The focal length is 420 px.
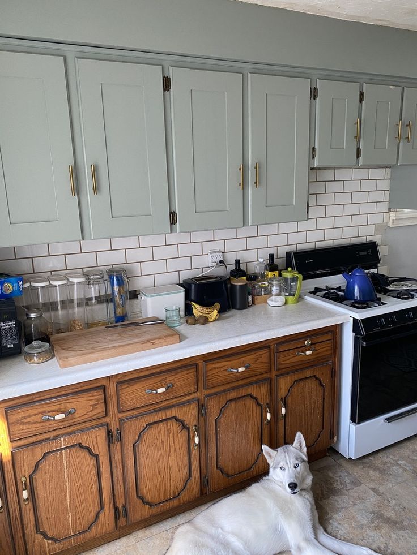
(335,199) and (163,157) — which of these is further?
(335,199)

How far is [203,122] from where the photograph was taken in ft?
7.03

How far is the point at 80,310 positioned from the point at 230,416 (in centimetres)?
98

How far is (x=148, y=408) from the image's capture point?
6.38 ft

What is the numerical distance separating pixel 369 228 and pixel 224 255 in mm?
1286

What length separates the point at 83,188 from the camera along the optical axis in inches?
76.0

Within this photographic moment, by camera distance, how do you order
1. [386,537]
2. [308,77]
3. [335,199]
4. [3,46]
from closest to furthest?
[3,46] < [386,537] < [308,77] < [335,199]

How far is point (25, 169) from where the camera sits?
180 cm

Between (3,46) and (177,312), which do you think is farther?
(177,312)

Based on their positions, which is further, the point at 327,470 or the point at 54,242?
the point at 327,470

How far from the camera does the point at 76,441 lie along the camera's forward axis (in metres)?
1.81

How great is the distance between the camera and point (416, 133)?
2.78 meters

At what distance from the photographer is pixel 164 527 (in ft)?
6.93

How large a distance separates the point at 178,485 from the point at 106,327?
860 mm

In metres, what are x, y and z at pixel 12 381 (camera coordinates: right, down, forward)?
(-0.78, 0.41, 1.67)

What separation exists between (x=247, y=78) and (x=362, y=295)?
4.66ft

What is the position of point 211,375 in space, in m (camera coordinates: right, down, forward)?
(0.02, 0.49, 2.08)

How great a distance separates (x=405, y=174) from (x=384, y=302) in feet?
3.82

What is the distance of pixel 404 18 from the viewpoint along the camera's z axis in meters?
2.37

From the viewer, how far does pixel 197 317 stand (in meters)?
2.33

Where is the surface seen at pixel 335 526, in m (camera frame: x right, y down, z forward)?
(0.63, 1.24, 2.09)

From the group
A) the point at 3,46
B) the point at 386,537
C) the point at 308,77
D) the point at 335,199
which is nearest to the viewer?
the point at 3,46

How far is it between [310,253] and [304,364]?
0.88m
